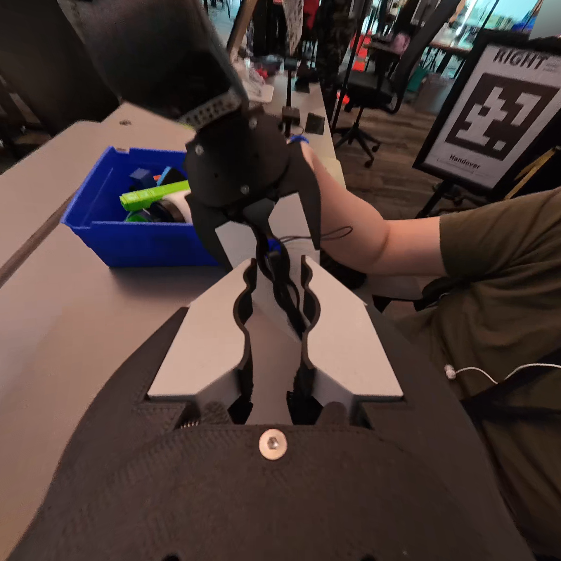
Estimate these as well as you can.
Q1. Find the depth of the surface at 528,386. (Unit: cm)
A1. Estimated at 27 centimeters.

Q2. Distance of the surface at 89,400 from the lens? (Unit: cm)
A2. I'd estimate 28 centimeters.

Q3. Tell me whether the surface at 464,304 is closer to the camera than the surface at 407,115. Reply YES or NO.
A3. YES

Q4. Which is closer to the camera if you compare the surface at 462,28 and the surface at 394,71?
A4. The surface at 394,71 is nearer the lens.

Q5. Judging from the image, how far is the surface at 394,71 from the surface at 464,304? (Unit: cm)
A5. Estimated: 250 centimeters.

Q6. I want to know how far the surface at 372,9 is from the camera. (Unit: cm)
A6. 344 centimeters from the camera.

